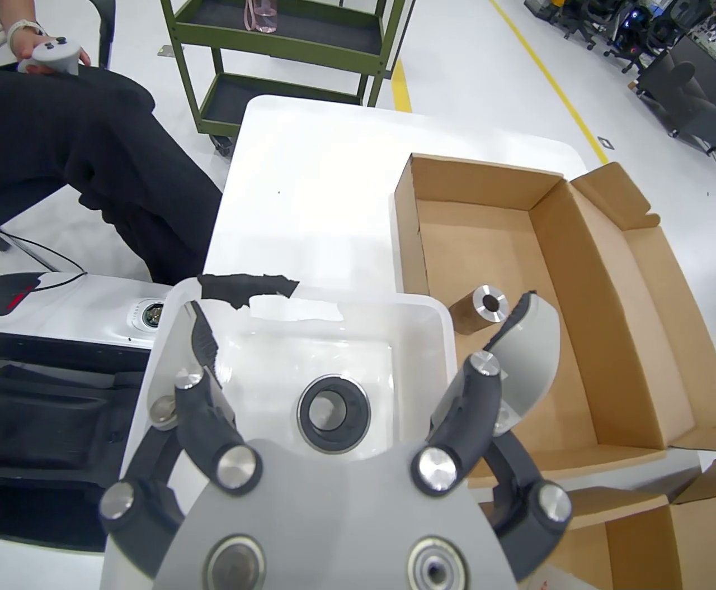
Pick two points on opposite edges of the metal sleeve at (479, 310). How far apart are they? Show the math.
Physical span: about 3.7 cm
Endpoints: (472, 291), (485, 327)
Apparent span = sqrt((485 - 472)^2 + (327 - 291)^2) = 38 px
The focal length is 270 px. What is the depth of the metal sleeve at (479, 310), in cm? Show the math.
Distance = focal length * physical span / apparent span = 270 * 3.7 / 38 = 26.3 cm
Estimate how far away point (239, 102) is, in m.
1.097
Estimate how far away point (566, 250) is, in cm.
31.6
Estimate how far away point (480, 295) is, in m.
0.254
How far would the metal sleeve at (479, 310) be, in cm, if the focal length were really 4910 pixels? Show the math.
Distance = focal length * physical span / apparent span = 4910 * 3.7 / 38 = 478.1 cm
